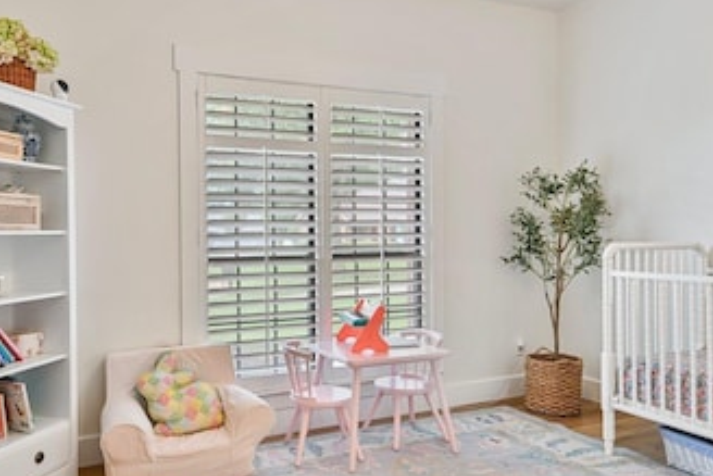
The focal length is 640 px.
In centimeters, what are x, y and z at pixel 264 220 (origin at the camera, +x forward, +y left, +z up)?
(354, 51, 10)

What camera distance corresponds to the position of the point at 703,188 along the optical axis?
3.60 m

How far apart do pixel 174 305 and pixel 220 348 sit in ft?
1.08

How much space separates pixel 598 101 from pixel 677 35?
0.63 meters

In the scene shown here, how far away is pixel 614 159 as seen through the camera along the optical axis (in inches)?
163

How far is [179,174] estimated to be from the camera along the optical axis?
3.33 m

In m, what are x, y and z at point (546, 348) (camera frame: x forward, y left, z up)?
(4.49, -1.31, -0.77)

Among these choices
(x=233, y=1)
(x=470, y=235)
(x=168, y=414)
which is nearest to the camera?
(x=168, y=414)

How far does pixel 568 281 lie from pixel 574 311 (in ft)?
0.79

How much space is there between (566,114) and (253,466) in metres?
3.09

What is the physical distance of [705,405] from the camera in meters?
2.84

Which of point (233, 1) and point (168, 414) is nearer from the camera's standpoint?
point (168, 414)

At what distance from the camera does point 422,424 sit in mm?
3745

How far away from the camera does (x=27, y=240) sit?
2898mm

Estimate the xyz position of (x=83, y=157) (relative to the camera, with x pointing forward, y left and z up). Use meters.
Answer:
(3.11, 1.34, 0.39)

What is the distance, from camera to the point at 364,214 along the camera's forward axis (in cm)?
383

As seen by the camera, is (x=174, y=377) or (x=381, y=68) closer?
(x=174, y=377)

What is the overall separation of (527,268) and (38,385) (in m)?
2.96

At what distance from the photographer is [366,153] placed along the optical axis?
12.7 ft

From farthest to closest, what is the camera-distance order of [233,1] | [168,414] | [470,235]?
[470,235]
[233,1]
[168,414]

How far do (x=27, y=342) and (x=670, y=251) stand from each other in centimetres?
323

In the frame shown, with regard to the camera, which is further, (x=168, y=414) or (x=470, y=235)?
(x=470, y=235)

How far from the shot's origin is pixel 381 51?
3.90 m
